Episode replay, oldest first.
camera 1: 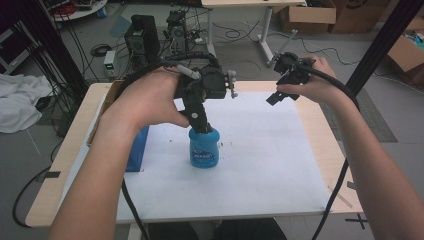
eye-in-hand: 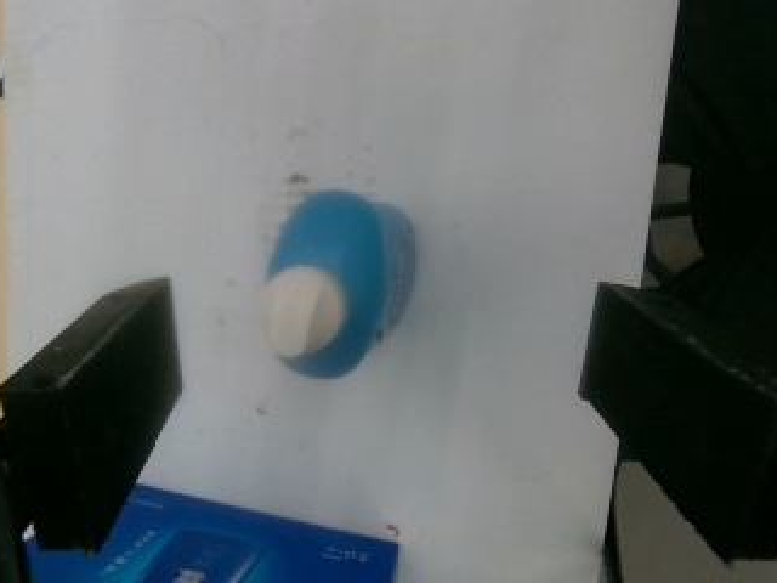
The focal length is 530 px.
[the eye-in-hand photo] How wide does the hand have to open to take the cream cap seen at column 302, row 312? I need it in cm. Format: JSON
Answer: {"answer_cm": 3.1}
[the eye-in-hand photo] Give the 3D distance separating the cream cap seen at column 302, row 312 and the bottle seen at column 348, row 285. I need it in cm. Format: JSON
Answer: {"answer_cm": 2.9}
